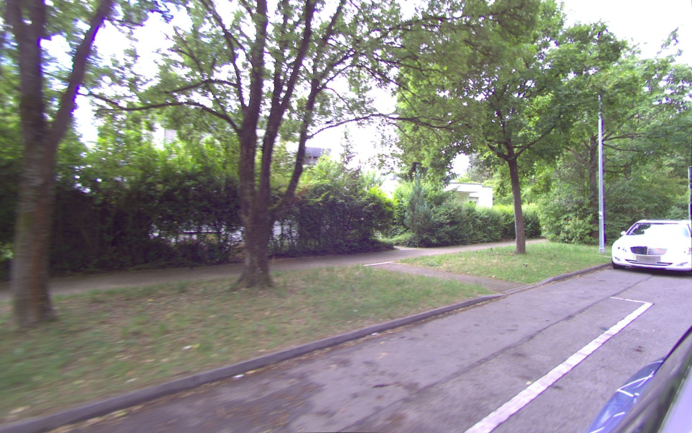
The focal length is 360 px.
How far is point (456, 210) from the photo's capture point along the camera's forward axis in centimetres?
1833

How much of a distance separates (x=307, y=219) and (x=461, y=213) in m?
9.60

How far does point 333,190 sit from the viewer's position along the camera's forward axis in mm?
13631

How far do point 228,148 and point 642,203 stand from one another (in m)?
21.6

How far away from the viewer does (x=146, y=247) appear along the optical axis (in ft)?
32.6

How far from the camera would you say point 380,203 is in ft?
46.9

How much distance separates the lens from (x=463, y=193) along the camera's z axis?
31.2m

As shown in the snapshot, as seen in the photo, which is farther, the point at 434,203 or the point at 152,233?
the point at 434,203

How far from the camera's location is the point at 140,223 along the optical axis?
367 inches

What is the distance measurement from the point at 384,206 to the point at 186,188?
7.54 m

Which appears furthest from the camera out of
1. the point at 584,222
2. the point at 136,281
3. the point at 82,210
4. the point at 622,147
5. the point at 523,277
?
the point at 622,147

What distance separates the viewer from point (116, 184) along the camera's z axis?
905cm

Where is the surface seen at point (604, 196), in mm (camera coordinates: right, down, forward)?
(12120, -716, 16451)

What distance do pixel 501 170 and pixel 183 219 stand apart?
11864 millimetres

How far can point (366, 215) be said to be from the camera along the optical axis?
15271 mm

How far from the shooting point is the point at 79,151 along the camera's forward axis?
849 cm

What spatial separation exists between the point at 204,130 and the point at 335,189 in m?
5.14

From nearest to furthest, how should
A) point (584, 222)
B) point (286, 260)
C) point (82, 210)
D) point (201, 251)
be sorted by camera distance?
point (82, 210) < point (201, 251) < point (286, 260) < point (584, 222)

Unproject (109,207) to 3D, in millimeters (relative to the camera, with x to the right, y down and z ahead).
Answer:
(-6240, -136, 9639)

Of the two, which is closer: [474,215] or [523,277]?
[523,277]

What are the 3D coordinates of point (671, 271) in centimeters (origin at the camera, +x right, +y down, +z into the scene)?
(902, 156, 977)

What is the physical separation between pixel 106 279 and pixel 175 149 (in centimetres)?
432

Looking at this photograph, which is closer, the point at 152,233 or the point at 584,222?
the point at 152,233
